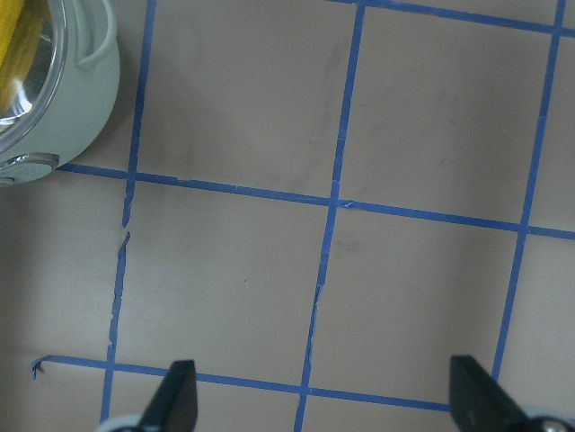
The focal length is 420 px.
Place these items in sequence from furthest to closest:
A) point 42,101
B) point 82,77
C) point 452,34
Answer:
point 452,34 → point 82,77 → point 42,101

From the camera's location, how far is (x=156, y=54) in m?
0.49

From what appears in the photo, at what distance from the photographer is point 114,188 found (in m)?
0.50

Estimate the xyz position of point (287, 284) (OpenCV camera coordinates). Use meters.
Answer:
(-0.002, 0.083, 0.516)

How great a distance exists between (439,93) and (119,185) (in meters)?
0.40

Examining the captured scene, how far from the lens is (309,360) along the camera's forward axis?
52.5cm

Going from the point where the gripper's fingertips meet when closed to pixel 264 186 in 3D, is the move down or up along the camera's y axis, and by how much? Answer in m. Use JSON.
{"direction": "up", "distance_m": 0.095}

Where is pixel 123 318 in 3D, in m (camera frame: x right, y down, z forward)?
(-0.205, 0.125, 0.517)

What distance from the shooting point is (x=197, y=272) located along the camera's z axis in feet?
1.68

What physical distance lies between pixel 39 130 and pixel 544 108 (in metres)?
0.55

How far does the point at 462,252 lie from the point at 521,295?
0.311 ft

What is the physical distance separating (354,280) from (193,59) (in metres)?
0.33

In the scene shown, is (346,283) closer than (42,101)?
No

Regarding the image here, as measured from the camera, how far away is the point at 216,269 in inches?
20.19

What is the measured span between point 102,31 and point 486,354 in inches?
22.31

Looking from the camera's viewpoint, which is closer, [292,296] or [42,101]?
[42,101]

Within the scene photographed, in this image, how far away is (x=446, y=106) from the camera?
0.50 metres

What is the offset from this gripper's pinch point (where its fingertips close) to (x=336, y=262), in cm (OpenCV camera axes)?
(4.7, -0.3, 35.3)

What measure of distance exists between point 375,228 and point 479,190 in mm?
135

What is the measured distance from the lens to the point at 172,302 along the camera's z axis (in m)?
0.52

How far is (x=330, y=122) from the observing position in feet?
1.63

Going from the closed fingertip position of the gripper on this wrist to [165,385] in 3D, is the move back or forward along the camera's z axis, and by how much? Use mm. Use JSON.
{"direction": "back", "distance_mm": 34}

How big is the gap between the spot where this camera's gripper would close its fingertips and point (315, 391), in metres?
0.40

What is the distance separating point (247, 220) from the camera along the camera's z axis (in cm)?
50.8

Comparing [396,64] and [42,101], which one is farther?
[396,64]

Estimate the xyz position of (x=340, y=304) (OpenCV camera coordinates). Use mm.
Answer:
(64, 108, 519)

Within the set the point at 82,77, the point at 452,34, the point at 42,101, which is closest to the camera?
the point at 42,101
